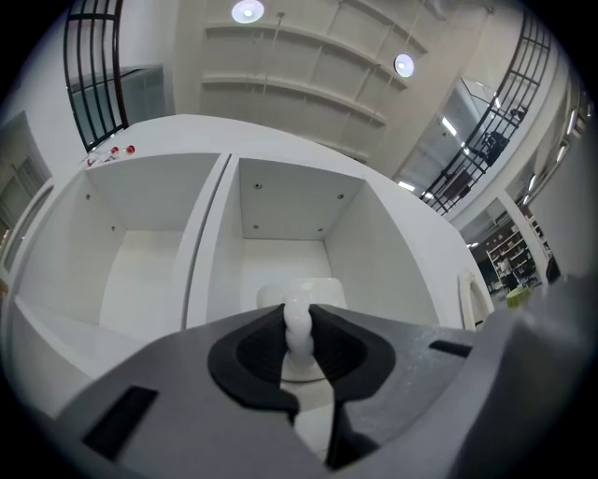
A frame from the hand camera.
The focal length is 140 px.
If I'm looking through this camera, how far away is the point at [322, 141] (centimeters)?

459.1

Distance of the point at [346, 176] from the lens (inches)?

10.7

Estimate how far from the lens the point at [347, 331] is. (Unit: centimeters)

6.1

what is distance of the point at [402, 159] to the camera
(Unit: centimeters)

384.1

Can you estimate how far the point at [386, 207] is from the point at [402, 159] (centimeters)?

557.3

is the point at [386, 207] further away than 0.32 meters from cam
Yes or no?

no

